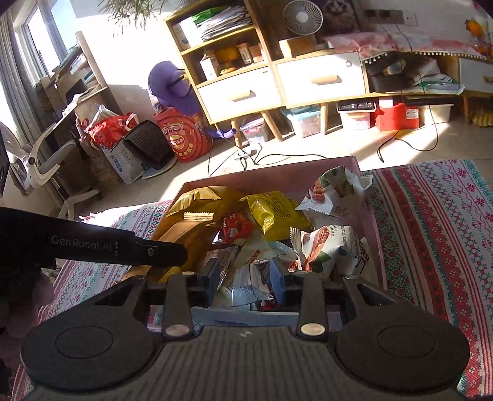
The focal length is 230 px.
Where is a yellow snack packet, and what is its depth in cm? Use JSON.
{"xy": [273, 210], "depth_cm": 23.9}
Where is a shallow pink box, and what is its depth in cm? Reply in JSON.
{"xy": [295, 179], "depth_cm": 29.7}
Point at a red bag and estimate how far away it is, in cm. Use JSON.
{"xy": [107, 133], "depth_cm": 123.7}
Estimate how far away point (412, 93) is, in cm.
70.8
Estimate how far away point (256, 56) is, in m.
0.92
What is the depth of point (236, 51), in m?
0.94
